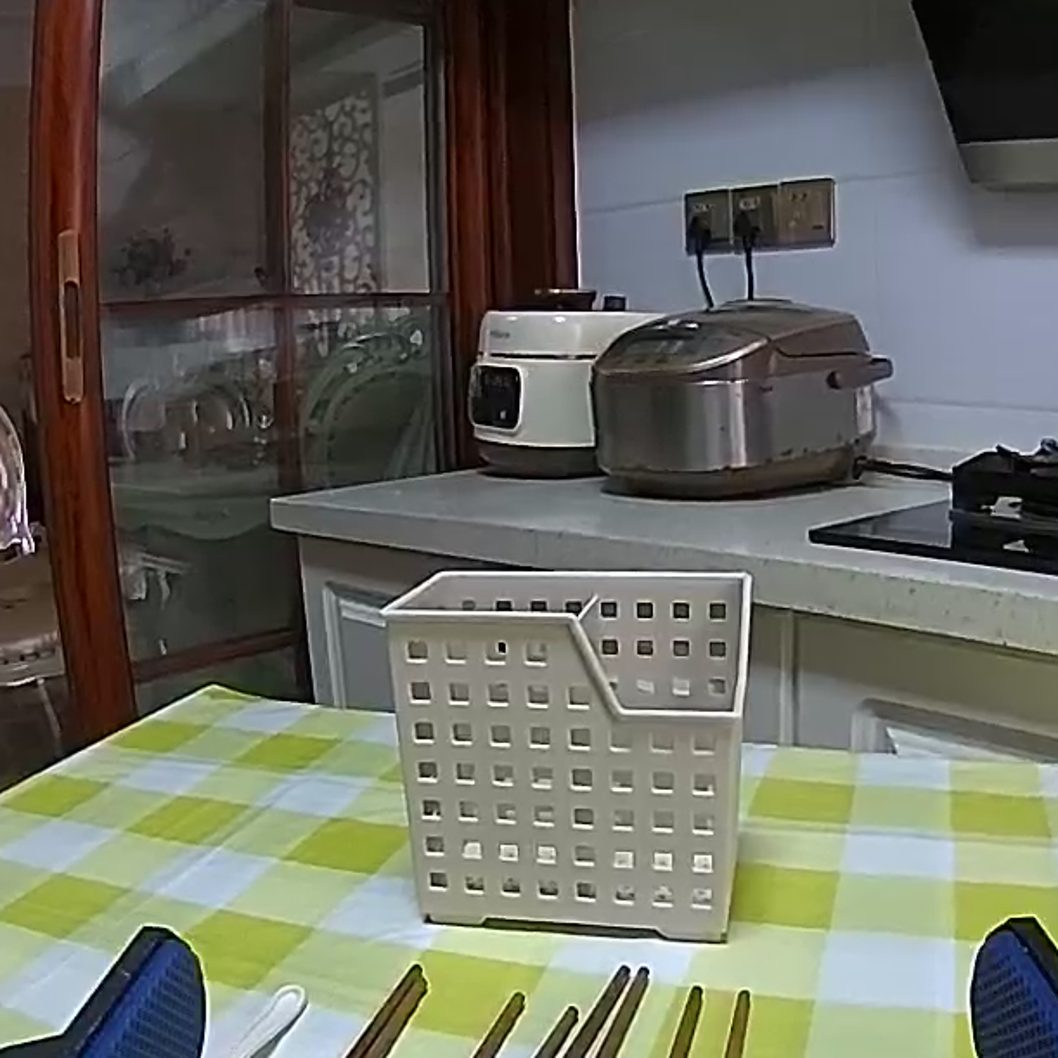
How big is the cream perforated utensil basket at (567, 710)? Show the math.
True size ≈ 16.2 cm
Edge pixels: (565, 928), (568, 576)
Size in the image = √((568 - 565)² + (928 - 576)²) = 352 px
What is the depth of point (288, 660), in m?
1.62
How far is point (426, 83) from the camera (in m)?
1.58
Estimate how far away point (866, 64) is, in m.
1.25
